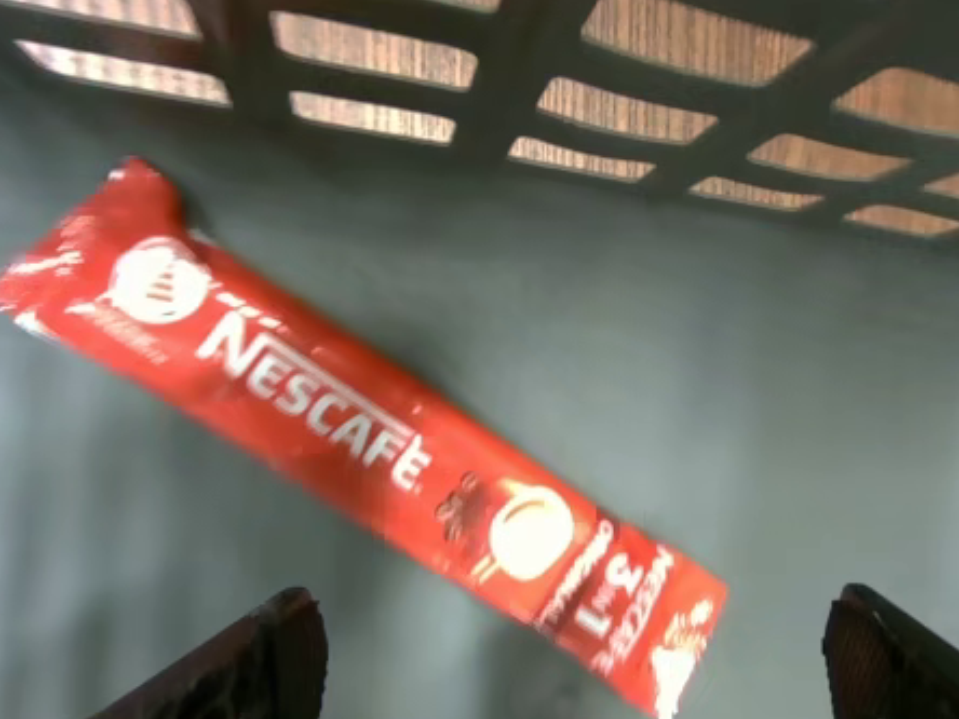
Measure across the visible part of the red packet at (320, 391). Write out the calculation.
Physical size ≈ 16.6 cm
Endpoints: (55, 227), (709, 632)
Apparent size = √((709 − 55)² + (632 − 227)²) = 769 px
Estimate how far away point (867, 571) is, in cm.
18.7
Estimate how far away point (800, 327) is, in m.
0.175
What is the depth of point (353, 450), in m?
0.149
